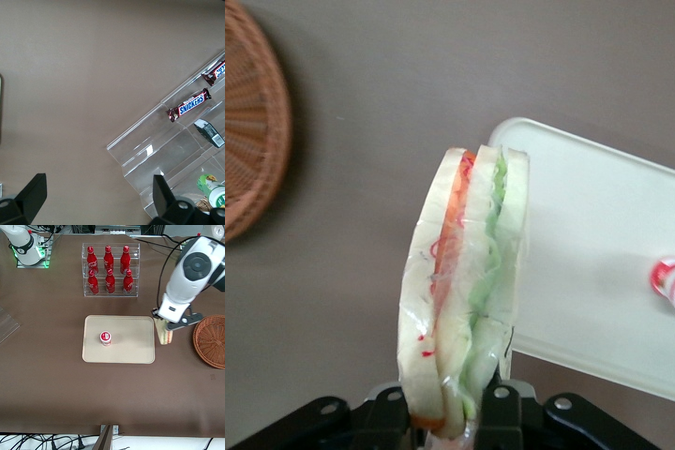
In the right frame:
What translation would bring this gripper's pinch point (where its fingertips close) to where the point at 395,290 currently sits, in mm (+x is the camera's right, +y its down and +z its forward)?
(-67, 24, 283)

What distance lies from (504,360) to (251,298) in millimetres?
438

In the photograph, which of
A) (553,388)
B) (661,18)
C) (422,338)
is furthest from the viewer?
(553,388)

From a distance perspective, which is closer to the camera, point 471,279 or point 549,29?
point 471,279

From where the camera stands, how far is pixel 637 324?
0.416m

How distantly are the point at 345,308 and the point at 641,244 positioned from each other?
361 millimetres

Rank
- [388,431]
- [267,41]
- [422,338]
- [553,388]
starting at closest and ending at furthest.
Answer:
1. [388,431]
2. [422,338]
3. [267,41]
4. [553,388]

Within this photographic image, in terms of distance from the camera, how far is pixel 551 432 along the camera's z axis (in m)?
0.099

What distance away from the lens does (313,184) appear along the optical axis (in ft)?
1.425

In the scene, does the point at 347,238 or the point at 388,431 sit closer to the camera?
the point at 388,431

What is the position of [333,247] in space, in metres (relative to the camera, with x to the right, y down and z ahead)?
(-0.138, 0.026, 0.445)

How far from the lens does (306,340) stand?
0.471 meters

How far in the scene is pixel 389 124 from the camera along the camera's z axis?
0.413 meters

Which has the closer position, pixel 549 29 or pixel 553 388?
pixel 549 29

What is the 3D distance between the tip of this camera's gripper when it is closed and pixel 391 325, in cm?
30.9

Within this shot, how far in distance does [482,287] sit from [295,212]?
37.6 centimetres

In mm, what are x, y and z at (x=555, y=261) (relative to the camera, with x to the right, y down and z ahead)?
(123, 43, 414)

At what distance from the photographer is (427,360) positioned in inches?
4.33

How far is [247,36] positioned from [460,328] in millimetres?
372

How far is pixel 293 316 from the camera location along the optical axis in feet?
1.532

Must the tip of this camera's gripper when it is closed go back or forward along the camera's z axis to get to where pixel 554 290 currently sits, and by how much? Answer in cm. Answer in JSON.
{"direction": "forward", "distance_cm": 25.7}

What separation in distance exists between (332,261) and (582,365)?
0.330 metres

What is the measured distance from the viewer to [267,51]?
0.363m

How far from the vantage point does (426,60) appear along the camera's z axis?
0.396 m

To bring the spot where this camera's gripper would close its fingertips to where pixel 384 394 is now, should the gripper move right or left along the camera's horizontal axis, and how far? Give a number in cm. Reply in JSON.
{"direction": "left", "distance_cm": 2.3}

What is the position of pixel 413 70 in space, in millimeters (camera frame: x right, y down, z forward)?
(-39, -167, 400)

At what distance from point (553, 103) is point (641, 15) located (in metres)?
0.124
